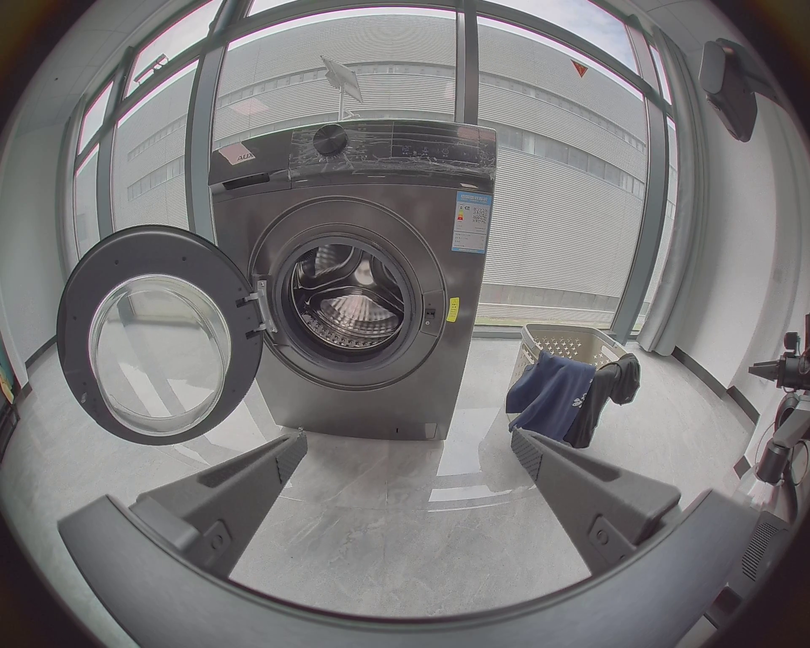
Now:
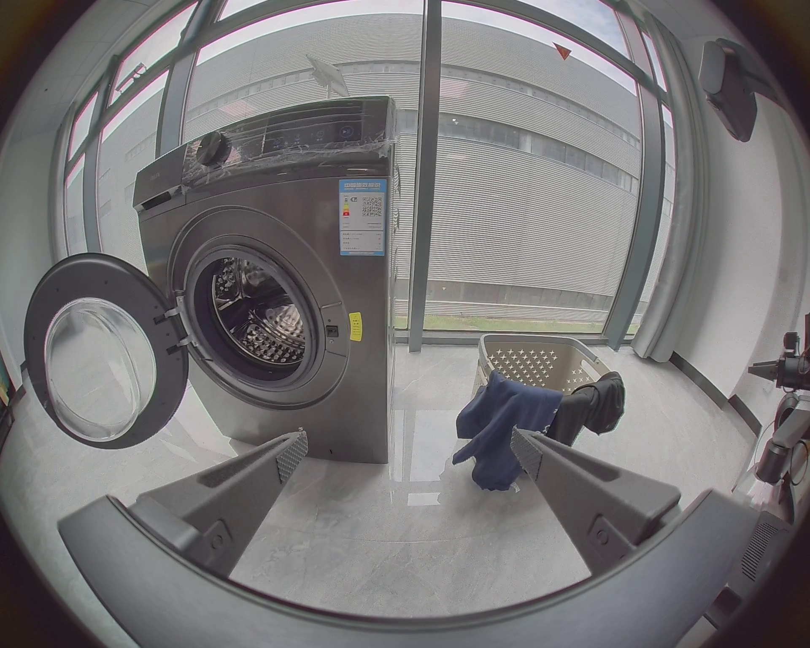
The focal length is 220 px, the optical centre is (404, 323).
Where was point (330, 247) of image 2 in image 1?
[443, 243]
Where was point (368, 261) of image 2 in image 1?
[471, 257]
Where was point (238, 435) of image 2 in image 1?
[293, 422]
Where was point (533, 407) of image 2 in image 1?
[576, 377]
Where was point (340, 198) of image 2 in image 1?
[456, 205]
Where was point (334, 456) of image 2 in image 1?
[396, 435]
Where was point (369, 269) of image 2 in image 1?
[471, 263]
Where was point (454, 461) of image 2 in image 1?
[510, 430]
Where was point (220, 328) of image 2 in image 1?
[296, 315]
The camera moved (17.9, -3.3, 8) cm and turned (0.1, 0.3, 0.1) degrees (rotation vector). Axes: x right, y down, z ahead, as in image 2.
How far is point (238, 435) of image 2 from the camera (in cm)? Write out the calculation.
Same point in image 1: (293, 422)
Lens distortion: too large to triangulate
Depth by eye ~ 56.4 cm
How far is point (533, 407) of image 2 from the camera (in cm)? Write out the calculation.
Same point in image 1: (576, 377)
Lens distortion: too large to triangulate
Depth by eye ~ 39.7 cm
